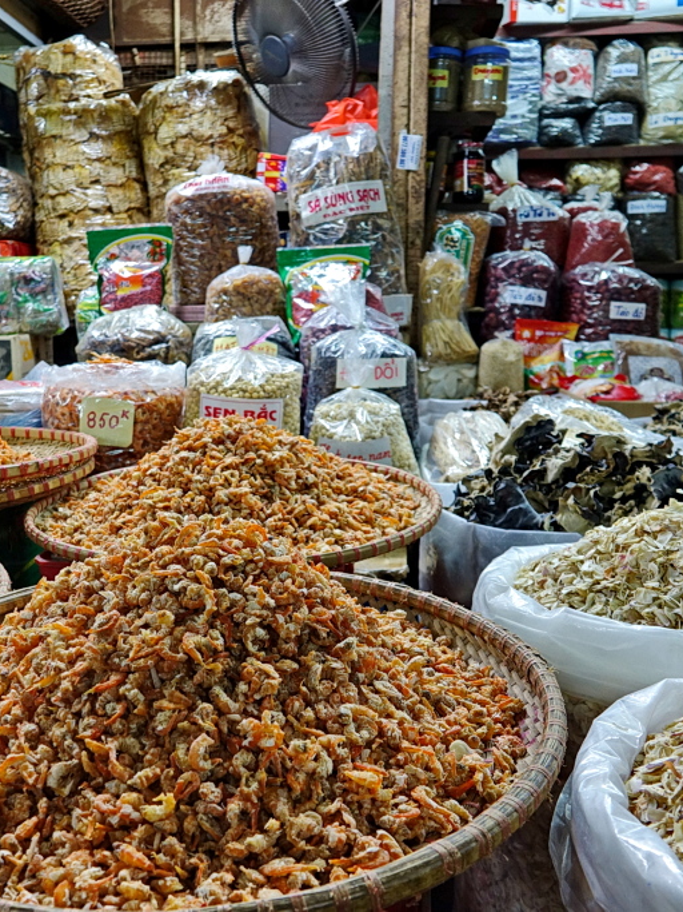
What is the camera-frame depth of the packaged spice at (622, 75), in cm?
213.0
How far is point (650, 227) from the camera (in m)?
2.275
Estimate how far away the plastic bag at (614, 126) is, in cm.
233.0
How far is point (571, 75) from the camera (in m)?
2.305
